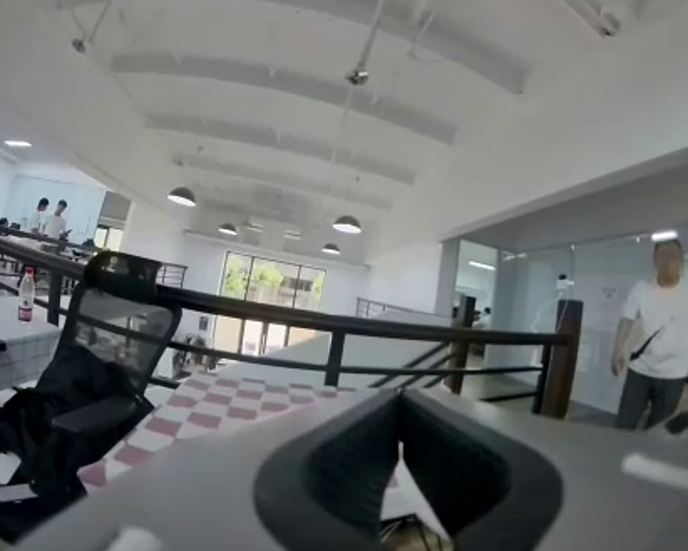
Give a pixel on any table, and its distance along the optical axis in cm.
(x=228, y=406), 69 cm
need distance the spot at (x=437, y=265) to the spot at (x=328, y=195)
286 cm.
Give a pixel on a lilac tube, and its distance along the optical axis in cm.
Not in this picture.
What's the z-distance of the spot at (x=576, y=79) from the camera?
121 cm.
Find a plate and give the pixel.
Not in frame.
